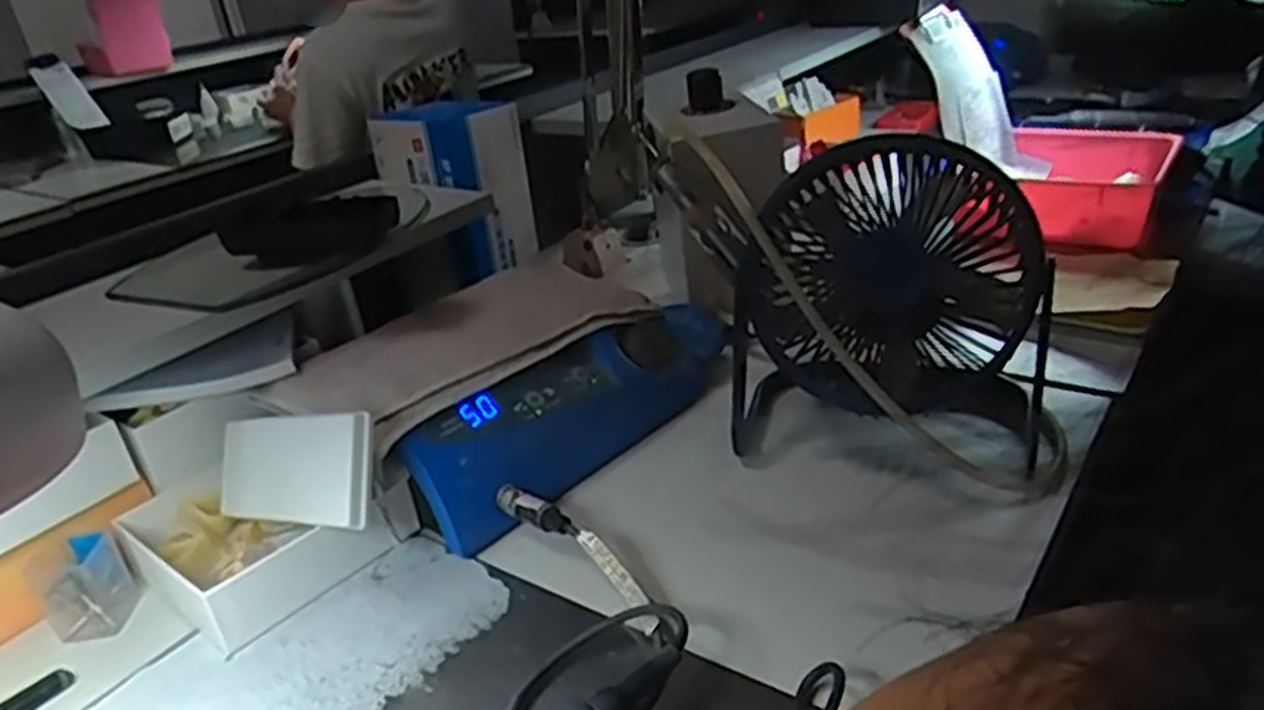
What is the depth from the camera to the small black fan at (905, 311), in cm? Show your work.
Edge pixels: (1005, 173), (737, 454)
Real size across the line of sight ≈ 23.9 cm
Size in pixels = √((1005 − 737)² + (454 − 173)²) = 388 px
Focal length ≈ 880 px
Distance from the camera = focal length × real size ÷ size in pixels = 880 × 23.9 ÷ 388 = 54.2 cm
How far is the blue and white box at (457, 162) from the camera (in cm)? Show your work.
Edge pixels: (436, 102), (471, 283)
Real size across the line of sight ≈ 16.3 cm
Size in pixels = √((471 − 436)² + (283 − 102)²) = 184 px
Distance from the camera = focal length × real size ÷ size in pixels = 880 × 16.3 ÷ 184 = 78.0 cm
